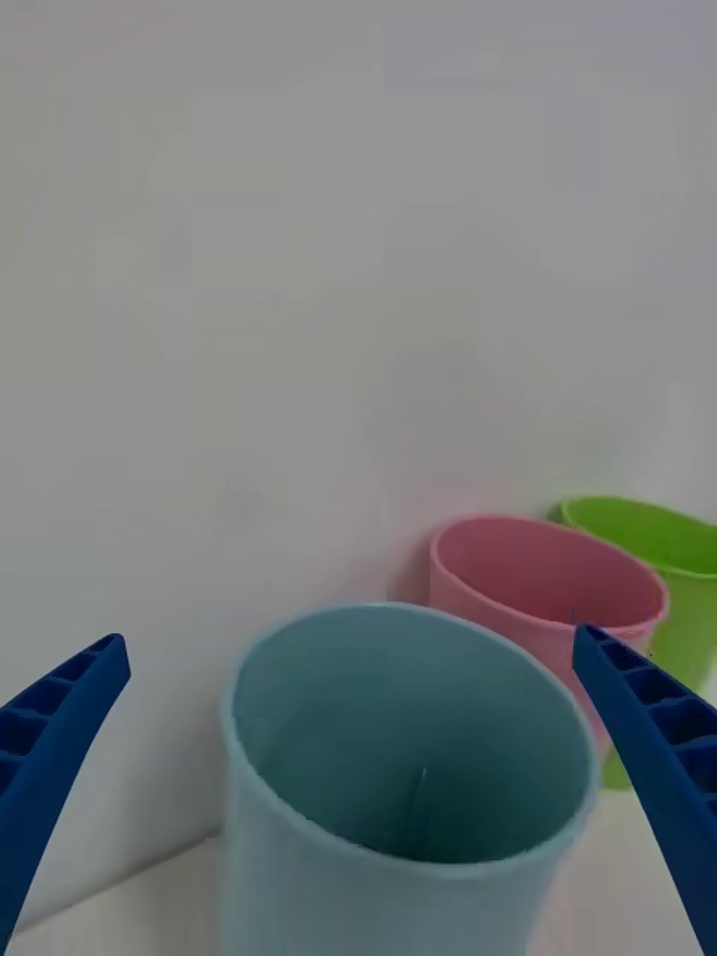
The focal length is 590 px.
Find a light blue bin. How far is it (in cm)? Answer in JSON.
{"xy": [372, 778], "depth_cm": 37.5}
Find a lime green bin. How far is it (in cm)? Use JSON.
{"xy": [687, 556], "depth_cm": 57.3}
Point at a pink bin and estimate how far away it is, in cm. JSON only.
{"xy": [526, 583], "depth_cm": 51.3}
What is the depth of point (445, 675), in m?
0.345
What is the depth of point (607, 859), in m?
0.447
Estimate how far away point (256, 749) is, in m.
0.315
